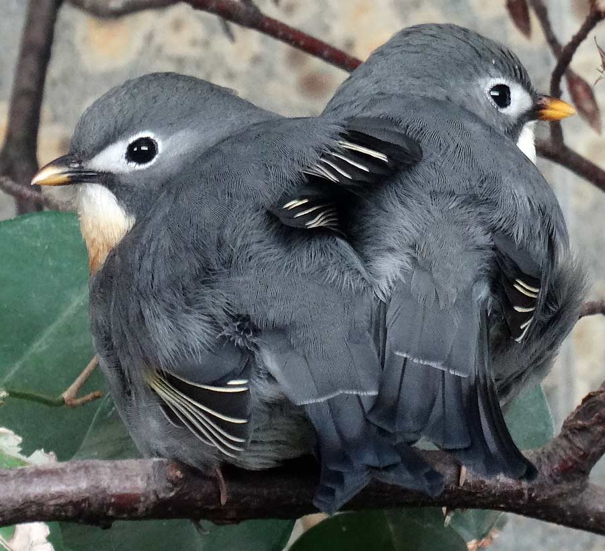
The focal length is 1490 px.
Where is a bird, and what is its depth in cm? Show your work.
Location: (460, 243)
Endpoints: (444, 24), (480, 471)
Size in the image = √((480 - 444)² + (471 - 24)²) = 448 px
Real size ≈ 9.5 cm
Distance from the camera = focal length · real size / size in the image = 1490 · 9.5 / 448 = 31.6 cm
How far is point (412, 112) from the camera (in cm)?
34.9
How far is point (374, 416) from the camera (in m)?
0.285
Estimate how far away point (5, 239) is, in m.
0.368
